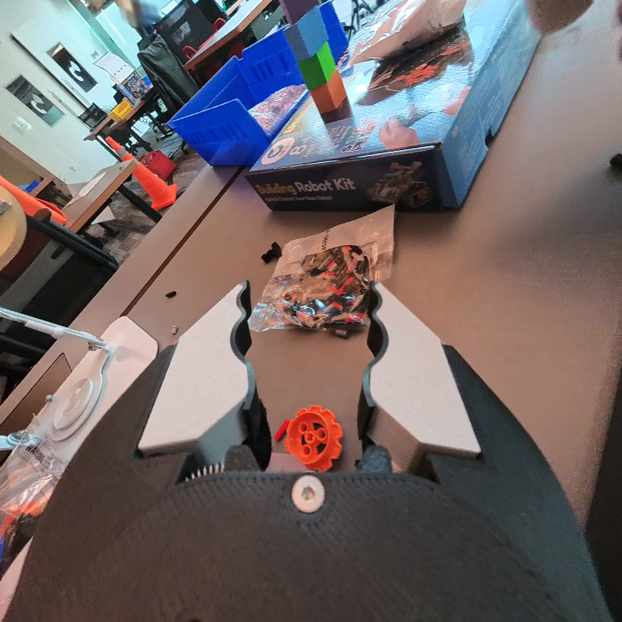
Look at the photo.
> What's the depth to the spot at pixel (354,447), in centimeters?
~16.3 centimeters
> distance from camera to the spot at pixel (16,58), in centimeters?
~471.0 centimeters
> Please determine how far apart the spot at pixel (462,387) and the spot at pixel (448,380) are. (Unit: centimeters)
~0.4 centimeters
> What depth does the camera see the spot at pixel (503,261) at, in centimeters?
~17.9 centimeters
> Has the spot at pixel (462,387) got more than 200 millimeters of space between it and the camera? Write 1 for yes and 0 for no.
0
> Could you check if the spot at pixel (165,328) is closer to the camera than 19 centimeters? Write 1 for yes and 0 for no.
0
